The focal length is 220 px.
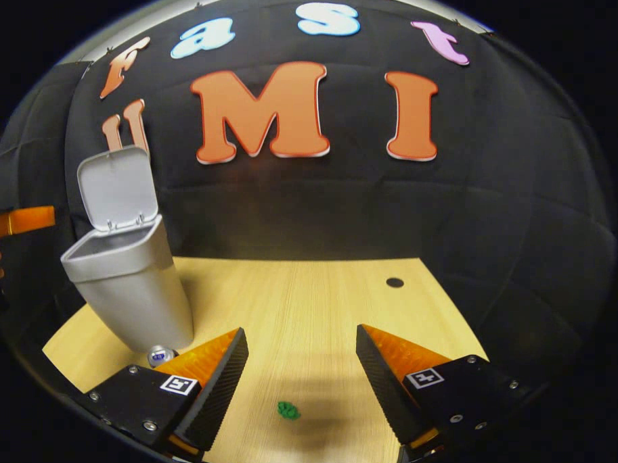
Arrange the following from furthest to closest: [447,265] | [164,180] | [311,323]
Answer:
[447,265], [164,180], [311,323]

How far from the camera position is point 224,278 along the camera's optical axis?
589 mm

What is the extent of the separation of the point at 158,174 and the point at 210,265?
384 millimetres

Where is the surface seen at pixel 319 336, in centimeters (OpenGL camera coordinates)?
(2.5, -23.9, -38.7)

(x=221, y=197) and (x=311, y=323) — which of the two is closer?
(x=311, y=323)

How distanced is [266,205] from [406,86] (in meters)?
0.580

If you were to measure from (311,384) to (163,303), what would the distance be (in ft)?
0.964

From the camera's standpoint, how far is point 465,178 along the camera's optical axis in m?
0.549

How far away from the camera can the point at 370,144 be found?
521 mm

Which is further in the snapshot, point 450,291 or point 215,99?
point 450,291

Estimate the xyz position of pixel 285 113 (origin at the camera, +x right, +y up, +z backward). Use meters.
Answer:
(-0.054, 0.342, -0.475)

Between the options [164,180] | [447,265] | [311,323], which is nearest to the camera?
[311,323]

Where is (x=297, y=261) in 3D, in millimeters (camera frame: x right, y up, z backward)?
(-37, -111, -705)

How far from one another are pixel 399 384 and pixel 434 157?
65.4 cm

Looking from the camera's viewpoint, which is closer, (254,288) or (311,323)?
(311,323)

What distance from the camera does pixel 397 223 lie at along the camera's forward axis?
0.628m

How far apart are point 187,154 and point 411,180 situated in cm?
64.9

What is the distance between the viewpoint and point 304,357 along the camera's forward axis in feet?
1.097

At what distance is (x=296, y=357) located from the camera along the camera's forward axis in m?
0.334

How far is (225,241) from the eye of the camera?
2.157ft

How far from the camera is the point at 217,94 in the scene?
1.441ft

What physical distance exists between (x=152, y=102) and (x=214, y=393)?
752 millimetres

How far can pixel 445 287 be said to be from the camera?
0.738m
